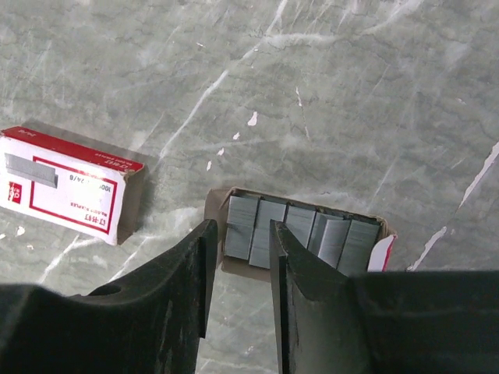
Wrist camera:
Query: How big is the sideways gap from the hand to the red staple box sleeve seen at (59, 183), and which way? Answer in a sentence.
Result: The left/right gap between the gripper fingers and the red staple box sleeve seen at (59, 183) measures 3.4 inches left.
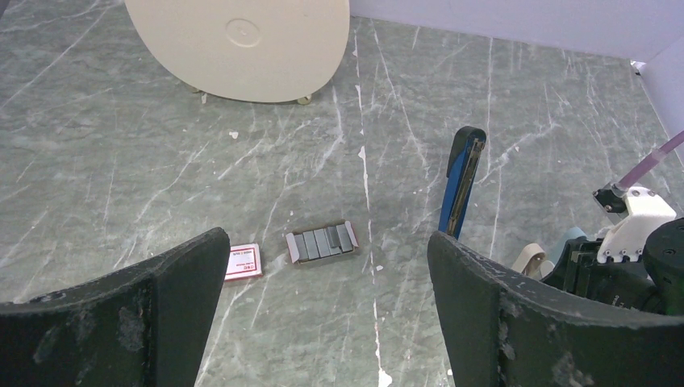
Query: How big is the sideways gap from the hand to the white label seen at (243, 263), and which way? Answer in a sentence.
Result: The left/right gap between the gripper fingers and the white label seen at (243, 263) measures 4.1 inches left.
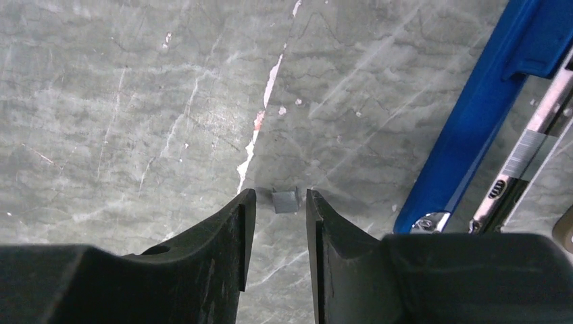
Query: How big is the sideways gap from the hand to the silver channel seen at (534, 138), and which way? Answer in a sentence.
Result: The left/right gap between the gripper fingers and the silver channel seen at (534, 138) measures 3.9 inches right.
